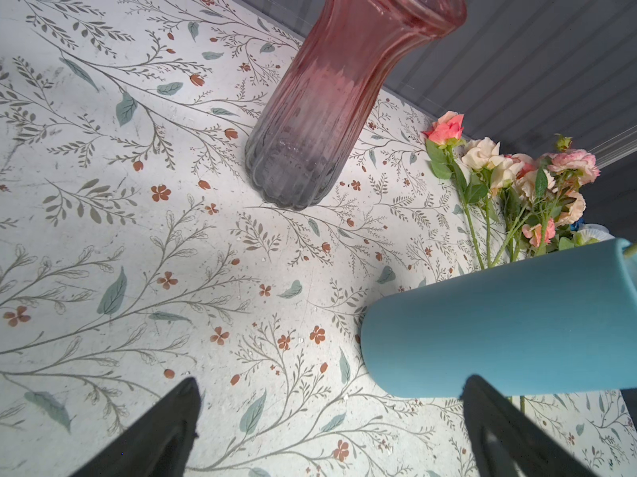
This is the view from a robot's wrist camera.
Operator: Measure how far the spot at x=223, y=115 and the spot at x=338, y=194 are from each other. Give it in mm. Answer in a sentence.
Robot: My estimate is 163 millimeters.
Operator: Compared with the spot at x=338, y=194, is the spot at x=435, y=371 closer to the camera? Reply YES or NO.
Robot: YES
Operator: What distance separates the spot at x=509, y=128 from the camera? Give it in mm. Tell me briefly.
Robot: Roughly 606 millimeters.
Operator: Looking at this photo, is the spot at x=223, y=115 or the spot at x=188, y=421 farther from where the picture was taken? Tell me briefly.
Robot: The spot at x=223, y=115, I'd say.
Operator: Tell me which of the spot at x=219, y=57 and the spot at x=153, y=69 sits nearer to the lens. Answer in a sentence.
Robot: The spot at x=153, y=69 is closer.
